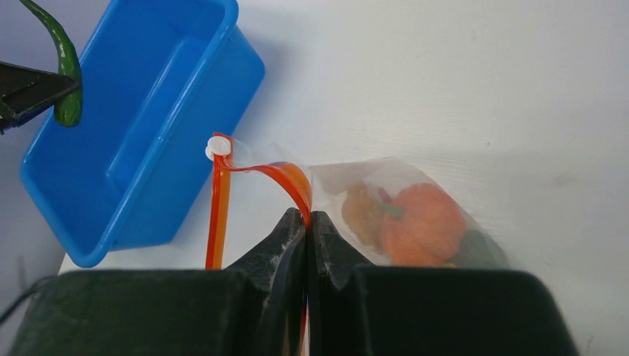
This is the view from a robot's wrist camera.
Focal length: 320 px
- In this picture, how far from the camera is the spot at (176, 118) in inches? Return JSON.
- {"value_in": 15.2}
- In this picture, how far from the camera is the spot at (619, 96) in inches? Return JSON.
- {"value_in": 11.6}
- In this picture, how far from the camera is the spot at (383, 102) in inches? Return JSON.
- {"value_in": 15.8}
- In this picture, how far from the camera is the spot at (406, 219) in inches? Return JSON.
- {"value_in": 14.0}
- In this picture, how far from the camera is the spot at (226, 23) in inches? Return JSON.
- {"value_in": 15.0}
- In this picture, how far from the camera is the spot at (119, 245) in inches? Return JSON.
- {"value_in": 16.5}
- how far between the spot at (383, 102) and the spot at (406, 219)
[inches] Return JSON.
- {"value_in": 5.8}
